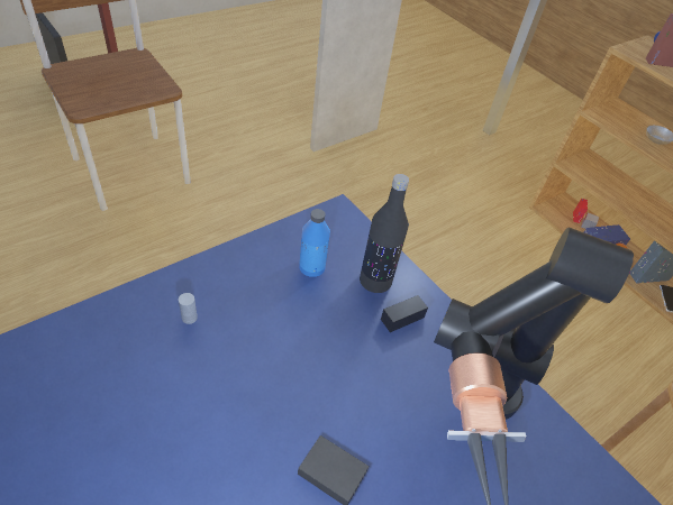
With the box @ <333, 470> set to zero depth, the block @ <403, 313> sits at 23.0 centimetres.
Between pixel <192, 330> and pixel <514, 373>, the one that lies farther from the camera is pixel <192, 330>.
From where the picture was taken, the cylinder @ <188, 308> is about 106.2 centimetres away.
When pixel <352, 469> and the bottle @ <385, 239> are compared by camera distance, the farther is the bottle @ <385, 239>.
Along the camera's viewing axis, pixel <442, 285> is 218.9 centimetres out.
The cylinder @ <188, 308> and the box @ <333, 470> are 42.1 centimetres apart.
